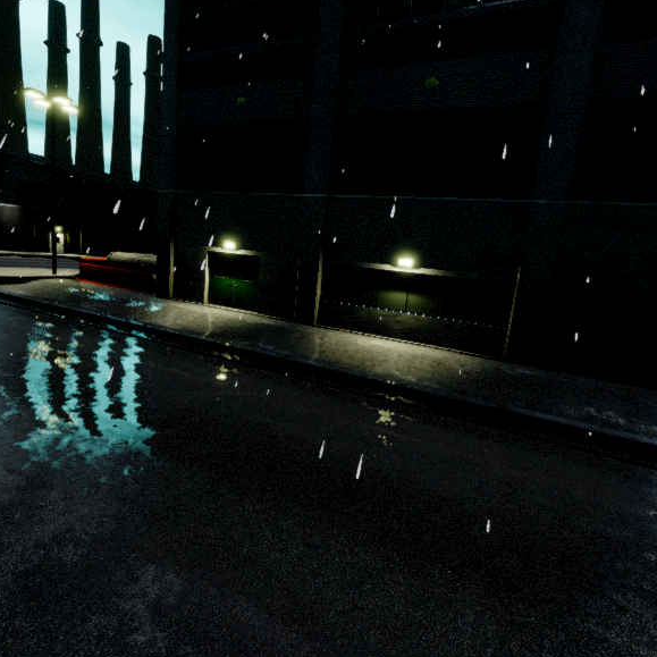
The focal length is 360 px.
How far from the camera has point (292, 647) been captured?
2731 millimetres

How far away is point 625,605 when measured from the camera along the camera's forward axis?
329cm

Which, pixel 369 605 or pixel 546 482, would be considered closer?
pixel 369 605

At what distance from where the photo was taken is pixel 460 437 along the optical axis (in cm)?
632

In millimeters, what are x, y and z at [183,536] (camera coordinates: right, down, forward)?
(-1408, 2020, 3664)

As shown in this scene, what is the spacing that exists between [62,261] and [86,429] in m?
39.5

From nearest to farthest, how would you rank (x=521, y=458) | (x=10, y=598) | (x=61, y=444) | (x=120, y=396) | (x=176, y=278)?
1. (x=10, y=598)
2. (x=61, y=444)
3. (x=521, y=458)
4. (x=120, y=396)
5. (x=176, y=278)

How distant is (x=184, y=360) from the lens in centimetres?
913

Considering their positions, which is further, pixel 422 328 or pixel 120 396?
pixel 422 328

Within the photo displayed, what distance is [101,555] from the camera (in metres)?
3.37

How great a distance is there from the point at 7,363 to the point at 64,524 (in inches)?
233

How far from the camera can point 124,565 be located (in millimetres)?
3289

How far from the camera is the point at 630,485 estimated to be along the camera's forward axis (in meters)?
5.28

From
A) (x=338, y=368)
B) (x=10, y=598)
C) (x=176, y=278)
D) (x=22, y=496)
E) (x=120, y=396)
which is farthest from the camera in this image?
(x=176, y=278)

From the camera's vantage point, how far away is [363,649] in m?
2.75

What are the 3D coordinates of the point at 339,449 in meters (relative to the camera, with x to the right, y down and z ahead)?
(0.18, 1.82, 5.54)

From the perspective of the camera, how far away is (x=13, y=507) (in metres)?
3.85

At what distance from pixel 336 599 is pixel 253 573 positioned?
29.9 inches

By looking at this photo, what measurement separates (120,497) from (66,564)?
2.90 feet

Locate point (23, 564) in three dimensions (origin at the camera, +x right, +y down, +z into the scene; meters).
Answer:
(-2.57, 1.99, 3.22)

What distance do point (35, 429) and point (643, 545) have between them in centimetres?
788

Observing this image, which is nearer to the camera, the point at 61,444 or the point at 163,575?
the point at 163,575

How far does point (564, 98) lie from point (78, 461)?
14.1 m
